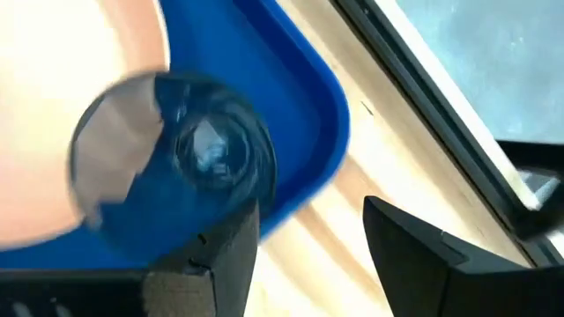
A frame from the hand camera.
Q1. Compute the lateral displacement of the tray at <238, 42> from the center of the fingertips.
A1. Left by 0.050m

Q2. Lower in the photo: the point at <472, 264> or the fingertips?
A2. The point at <472, 264>

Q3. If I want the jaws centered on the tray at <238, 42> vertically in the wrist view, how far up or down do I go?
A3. Up by 0.063m

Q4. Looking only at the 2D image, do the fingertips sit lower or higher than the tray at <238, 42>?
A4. Lower

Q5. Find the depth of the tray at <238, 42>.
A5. Approximately 0.222m

